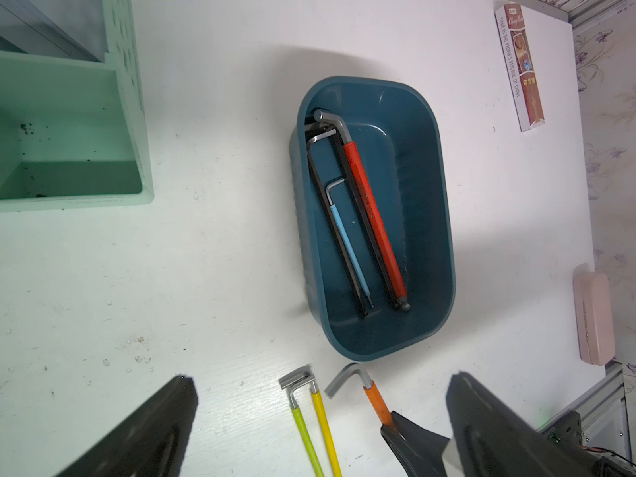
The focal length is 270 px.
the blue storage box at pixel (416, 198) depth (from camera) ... 13 in
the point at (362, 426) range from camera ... 13 in
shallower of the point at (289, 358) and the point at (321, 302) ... the point at (321, 302)
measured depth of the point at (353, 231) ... 13 in
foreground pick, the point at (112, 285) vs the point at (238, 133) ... the point at (112, 285)
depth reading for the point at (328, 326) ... 9 in
